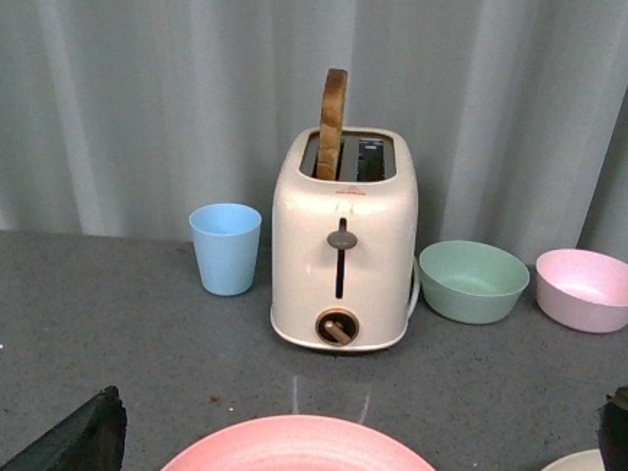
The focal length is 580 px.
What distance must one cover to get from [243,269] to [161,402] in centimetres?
18.4

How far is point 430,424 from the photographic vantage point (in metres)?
0.475

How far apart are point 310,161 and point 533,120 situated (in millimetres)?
283

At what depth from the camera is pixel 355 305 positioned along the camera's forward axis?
50.6 centimetres

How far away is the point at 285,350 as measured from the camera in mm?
557

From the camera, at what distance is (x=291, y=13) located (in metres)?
0.638

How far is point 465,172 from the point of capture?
0.678 metres

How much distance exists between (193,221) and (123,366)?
0.568 ft

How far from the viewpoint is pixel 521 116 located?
66.8 cm

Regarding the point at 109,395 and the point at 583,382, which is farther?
the point at 583,382

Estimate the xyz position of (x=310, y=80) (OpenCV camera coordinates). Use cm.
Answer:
(-0.4, -17.1, 65.9)

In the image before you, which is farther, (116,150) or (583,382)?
(116,150)

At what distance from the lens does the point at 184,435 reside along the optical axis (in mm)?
454

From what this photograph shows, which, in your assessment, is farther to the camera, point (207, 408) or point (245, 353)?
point (245, 353)

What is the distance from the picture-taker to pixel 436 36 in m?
0.634

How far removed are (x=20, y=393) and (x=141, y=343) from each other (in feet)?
0.378

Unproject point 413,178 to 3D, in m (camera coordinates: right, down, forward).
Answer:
(0.089, -0.050, 0.525)

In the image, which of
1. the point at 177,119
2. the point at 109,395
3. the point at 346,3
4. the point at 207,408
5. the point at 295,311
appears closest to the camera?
the point at 109,395

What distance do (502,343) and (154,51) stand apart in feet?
1.619

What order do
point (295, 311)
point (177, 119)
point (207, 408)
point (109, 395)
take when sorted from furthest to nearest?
point (177, 119)
point (295, 311)
point (207, 408)
point (109, 395)

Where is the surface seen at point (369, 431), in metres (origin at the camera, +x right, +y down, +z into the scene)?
(0.042, 0.149, 0.427)

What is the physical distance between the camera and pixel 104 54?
0.666m

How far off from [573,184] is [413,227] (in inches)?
10.49
